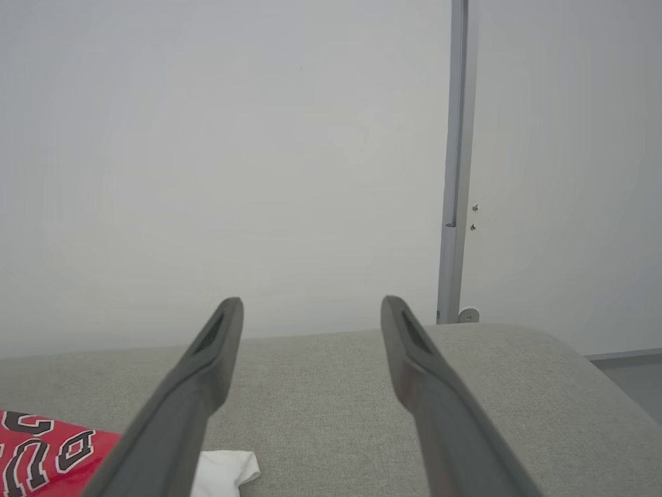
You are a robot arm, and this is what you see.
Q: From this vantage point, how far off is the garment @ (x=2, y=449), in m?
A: 0.249
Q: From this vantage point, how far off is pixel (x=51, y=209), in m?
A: 0.547
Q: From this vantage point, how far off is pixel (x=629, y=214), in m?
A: 0.701
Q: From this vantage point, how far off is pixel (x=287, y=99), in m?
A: 0.533
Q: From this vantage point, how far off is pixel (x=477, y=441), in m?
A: 0.063
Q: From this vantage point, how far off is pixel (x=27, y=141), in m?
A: 0.506
